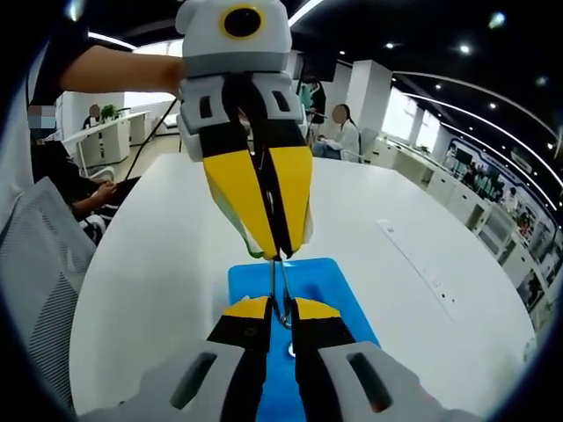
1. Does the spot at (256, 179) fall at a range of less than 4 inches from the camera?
yes
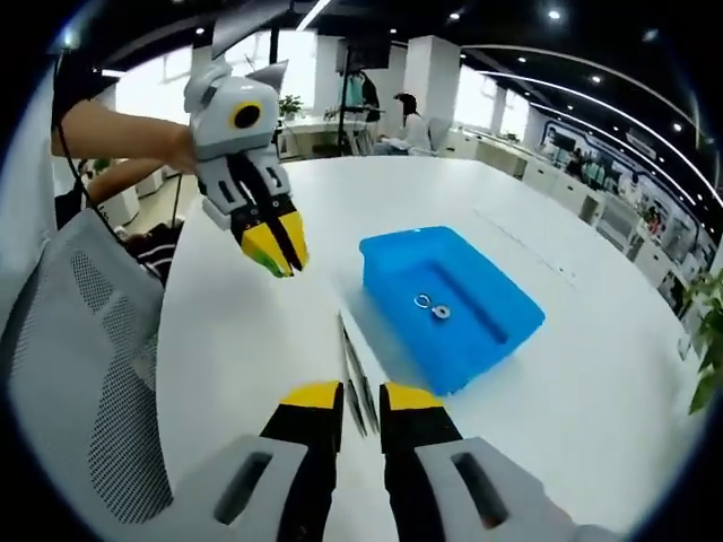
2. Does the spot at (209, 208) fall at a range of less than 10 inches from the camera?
yes
